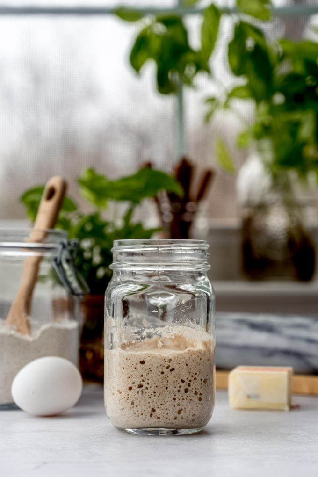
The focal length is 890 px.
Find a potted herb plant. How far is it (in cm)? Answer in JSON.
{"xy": [102, 242], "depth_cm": 78.0}
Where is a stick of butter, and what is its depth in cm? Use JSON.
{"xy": [260, 387], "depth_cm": 69.3}
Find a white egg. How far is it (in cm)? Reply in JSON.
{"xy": [47, 386], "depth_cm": 64.6}
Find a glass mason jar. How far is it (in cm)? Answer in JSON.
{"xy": [160, 337], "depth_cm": 61.3}
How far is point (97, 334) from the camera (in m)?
0.758
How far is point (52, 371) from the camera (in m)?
0.649
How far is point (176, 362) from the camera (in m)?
0.603
